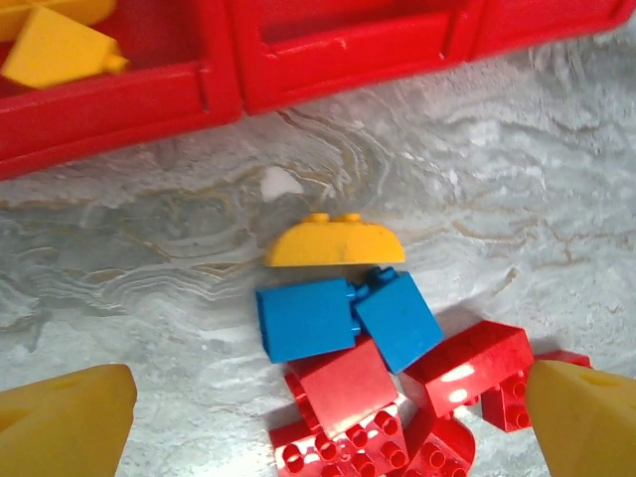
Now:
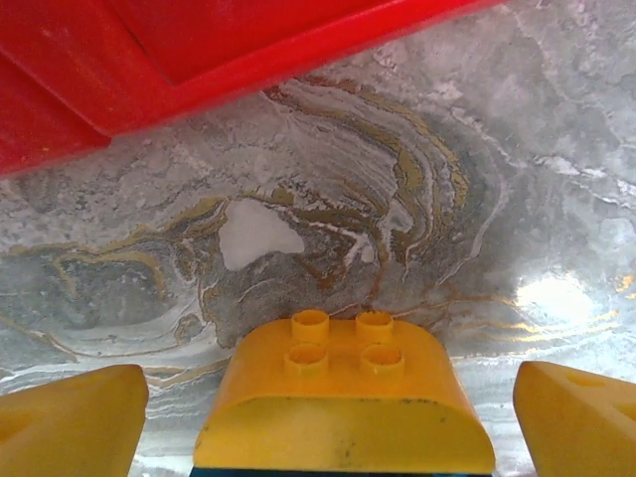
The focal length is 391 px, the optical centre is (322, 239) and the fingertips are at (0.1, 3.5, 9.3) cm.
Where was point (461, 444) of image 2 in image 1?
[389, 246]
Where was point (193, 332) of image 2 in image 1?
[243, 239]
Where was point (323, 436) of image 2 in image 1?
[333, 246]
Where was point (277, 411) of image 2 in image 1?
[312, 234]
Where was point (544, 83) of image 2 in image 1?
[394, 123]
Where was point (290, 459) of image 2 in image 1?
[318, 258]
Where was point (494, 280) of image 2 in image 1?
[389, 206]
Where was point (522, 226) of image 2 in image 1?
[397, 181]
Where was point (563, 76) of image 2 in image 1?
[400, 120]
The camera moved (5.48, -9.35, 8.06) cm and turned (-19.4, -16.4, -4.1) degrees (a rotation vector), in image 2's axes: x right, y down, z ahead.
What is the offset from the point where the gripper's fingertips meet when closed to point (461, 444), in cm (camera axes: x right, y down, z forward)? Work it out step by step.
In image 1: (389, 246)
Lens distortion: small
With the camera's turn undone = (389, 246) rotated by (19.4, 16.4, 4.1) degrees = (527, 112)
Parallax in y = 112 - 444 = -332 px
Pixels from centre = 112 - 239 = -127 px
Depth = (focal length * move down - pixels from centre * move ahead) / parallax = (391 * (-9.35) - (-127) * 8.06) / (-332) = (-3655.85 - (-1023.62)) / (-332) = -2632.23 / (-332) = 7.9 cm
Right of the camera = (x - centre x) * depth / focal length = (461 - 322) * 7.9 / 391 = 2.8 cm
Down from the camera = (y - centre y) * depth / focal length = (444 - 239) * 7.9 / 391 = 4.1 cm
From the fingertips = (right, down, depth) - fingertips = (2.8, 4.1, 7.9) - (0.1, 3.5, 9.3) = (2.7, 0.6, -1.4) cm
Between the fingers? maybe
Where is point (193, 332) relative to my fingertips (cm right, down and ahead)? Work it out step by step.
In image 1: (243, 239)
Lens distortion: small
With the camera's turn undone = (243, 239) rotated by (19.4, 16.4, 4.1) degrees = (361, 100)
Parallax in y = 100 - 332 = -232 px
Pixels from centre = 100 - 239 = -139 px
Depth = (focal length * move down - pixels from centre * move ahead) / parallax = (391 * (-9.35) - (-139) * 8.06) / (-232) = (-3655.85 - (-1120.34)) / (-232) = -2535.51 / (-232) = 10.9 cm
Right of the camera = (x - centre x) * depth / focal length = (193 - 322) * 10.9 / 391 = -3.6 cm
Down from the camera = (y - centre y) * depth / focal length = (332 - 239) * 10.9 / 391 = 2.6 cm
From the fingertips = (right, down, depth) - fingertips = (-3.6, 2.6, 10.9) - (0.1, 3.5, 9.3) = (-3.7, -0.9, 1.6) cm
Between the fingers? no
